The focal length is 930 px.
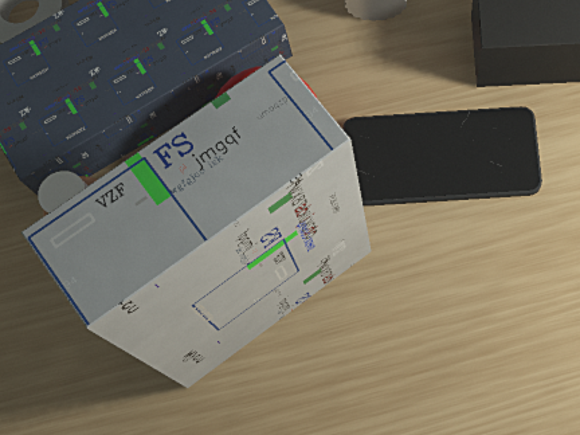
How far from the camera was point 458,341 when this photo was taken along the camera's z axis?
2.125ft

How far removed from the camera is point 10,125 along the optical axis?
0.69 meters

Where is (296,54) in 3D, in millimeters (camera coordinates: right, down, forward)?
(5, -128, 738)

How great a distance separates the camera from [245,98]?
499 mm

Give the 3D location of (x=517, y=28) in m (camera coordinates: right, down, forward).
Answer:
(0.162, -0.135, 0.651)

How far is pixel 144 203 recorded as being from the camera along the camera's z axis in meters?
0.49

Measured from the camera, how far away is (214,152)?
1.613 feet

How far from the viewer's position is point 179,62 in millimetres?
693

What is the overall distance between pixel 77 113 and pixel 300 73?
169mm

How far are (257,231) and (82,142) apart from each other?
0.23m

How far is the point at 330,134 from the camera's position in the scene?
486 millimetres

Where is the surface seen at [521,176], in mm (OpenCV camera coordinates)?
(171, -31, 672)

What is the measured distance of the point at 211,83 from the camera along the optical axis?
27.85 inches

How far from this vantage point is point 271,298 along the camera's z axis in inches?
24.35
